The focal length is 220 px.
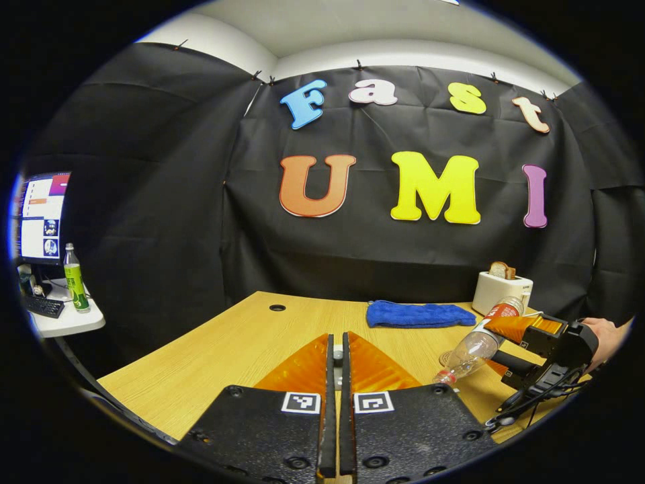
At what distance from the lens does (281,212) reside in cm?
82.7

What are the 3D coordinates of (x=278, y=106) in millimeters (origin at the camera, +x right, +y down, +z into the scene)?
(-243, -784, 878)

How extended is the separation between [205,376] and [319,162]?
33.97 inches

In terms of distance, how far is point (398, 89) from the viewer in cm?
70.7

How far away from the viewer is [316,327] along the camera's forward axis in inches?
21.04

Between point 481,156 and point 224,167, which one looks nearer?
point 481,156

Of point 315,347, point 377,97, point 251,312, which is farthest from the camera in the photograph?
point 377,97

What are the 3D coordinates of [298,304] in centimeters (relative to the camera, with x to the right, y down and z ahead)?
(-8.4, 24.1, 69.8)

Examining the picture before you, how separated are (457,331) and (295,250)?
639 millimetres

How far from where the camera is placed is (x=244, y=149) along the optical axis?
2.829 feet

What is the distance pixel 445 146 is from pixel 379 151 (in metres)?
0.27

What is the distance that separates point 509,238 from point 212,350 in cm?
102.1

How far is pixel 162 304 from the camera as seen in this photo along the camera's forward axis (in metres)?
0.60

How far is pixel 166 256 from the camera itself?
631 millimetres

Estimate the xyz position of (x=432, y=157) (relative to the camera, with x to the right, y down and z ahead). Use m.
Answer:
(0.413, -0.374, 0.688)

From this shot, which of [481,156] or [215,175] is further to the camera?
[215,175]

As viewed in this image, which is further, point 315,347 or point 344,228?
point 344,228

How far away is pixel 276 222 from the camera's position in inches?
32.52

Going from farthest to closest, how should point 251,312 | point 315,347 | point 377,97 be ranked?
point 377,97 → point 251,312 → point 315,347

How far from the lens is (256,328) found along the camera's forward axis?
1.629ft

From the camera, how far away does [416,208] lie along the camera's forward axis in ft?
2.34

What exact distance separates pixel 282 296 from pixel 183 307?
0.41 metres

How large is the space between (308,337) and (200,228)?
2.046ft
